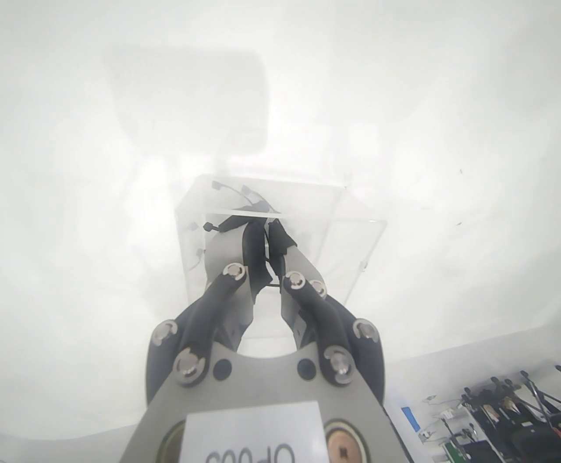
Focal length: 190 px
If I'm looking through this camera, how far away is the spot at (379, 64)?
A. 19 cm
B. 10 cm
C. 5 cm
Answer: B
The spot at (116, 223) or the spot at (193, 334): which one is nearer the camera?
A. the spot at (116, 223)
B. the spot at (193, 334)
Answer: B
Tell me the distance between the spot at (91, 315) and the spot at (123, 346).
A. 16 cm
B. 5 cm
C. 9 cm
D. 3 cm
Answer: B
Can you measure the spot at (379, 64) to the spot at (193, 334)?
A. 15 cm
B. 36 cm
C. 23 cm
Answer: A
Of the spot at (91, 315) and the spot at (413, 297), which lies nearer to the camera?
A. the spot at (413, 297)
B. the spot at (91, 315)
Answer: B
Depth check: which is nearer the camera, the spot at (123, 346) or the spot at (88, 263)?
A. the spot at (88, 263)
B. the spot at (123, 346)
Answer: A
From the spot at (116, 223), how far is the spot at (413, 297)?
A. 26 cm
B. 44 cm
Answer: A
